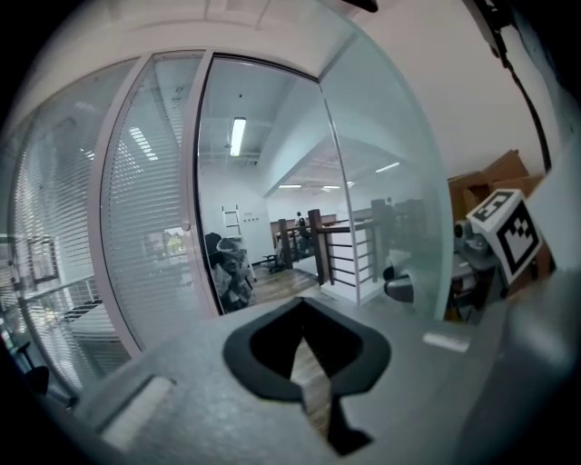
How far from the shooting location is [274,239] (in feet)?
12.709

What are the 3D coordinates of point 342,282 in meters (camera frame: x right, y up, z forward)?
(0.625, -0.705, 1.679)

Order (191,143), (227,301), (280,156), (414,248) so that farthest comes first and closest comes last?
(280,156) > (227,301) > (414,248) > (191,143)

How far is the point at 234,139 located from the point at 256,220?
2139 millimetres

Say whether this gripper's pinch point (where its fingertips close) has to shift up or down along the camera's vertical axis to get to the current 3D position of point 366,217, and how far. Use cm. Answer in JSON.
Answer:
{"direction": "up", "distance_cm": 13.1}

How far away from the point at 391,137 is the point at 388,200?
1.414ft

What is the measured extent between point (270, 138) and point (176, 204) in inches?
120.15

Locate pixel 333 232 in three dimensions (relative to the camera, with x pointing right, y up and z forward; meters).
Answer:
(0.485, -0.043, 1.690)

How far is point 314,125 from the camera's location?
1555mm

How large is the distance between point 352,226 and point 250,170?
3.773 meters

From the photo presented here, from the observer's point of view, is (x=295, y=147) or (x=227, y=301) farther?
(x=295, y=147)

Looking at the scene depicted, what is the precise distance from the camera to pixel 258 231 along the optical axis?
3711 millimetres

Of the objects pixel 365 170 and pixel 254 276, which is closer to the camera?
pixel 365 170

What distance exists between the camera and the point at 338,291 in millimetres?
1662

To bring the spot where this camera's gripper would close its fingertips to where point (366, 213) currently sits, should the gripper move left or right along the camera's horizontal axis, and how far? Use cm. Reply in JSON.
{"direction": "right", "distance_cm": 44.7}

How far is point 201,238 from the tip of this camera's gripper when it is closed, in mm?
485

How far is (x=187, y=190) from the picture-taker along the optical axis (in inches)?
16.29

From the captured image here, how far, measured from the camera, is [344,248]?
5.321 feet

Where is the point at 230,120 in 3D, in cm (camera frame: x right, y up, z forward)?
(-128.8, 216.3, 212.0)

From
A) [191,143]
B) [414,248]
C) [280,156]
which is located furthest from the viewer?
[280,156]

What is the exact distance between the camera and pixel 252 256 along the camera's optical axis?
3542 mm

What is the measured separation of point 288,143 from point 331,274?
7.468 feet

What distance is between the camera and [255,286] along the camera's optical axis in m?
2.306

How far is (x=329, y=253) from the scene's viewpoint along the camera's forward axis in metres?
1.837

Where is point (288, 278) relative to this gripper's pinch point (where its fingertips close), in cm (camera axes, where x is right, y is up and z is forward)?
(-14.5, -90.2, 246.4)

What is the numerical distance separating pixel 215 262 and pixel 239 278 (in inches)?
14.08

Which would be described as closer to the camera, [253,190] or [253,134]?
[253,134]
